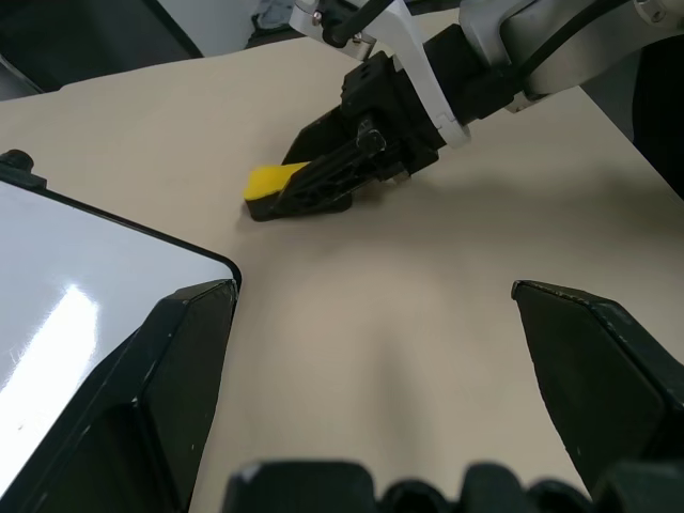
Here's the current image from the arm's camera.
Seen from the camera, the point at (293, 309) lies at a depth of 21.9cm.
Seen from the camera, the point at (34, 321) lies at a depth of 16.4cm.
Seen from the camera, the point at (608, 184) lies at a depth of 24.4cm.
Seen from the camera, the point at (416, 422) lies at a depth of 17.0cm.
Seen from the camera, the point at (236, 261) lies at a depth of 24.8cm.
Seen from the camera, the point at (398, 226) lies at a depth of 24.8cm.
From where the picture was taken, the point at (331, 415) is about 17.8cm away.
